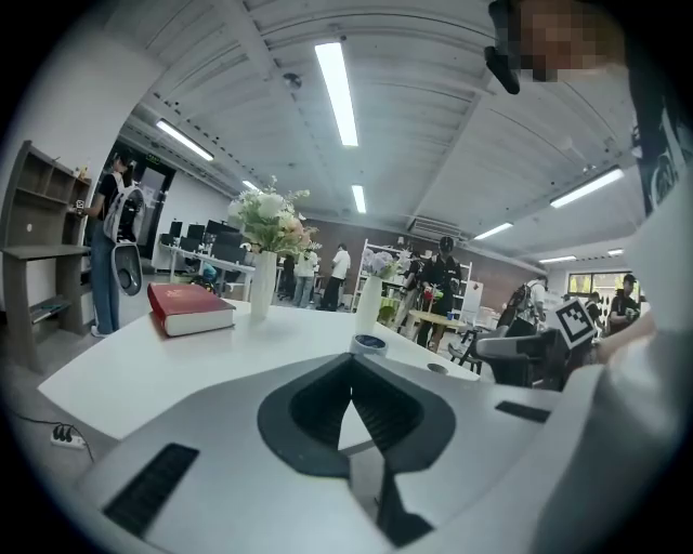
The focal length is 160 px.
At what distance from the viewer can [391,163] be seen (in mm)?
2356

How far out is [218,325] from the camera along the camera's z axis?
322mm

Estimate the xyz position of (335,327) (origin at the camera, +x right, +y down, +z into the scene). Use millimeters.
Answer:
(-49, 186, 577)

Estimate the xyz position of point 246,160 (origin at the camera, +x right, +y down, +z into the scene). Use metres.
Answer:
(-2.170, -2.458, 2.708)

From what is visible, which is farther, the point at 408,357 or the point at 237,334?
the point at 408,357

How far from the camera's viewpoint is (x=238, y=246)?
2.23 meters

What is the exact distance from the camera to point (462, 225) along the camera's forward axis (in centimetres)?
377.0

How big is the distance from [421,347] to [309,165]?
11.366 ft

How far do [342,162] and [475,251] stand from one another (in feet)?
14.26

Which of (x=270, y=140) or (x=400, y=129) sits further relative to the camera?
(x=270, y=140)

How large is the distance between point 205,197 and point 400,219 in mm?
5495

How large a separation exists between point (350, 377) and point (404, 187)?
3590 millimetres

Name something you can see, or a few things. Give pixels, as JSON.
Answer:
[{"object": "tape", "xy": [369, 344]}]

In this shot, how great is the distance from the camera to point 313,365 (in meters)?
0.09

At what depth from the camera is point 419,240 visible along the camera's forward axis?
4.46 meters

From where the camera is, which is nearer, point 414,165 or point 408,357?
point 408,357

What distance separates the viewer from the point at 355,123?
4.369ft

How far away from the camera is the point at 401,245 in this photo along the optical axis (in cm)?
443.3
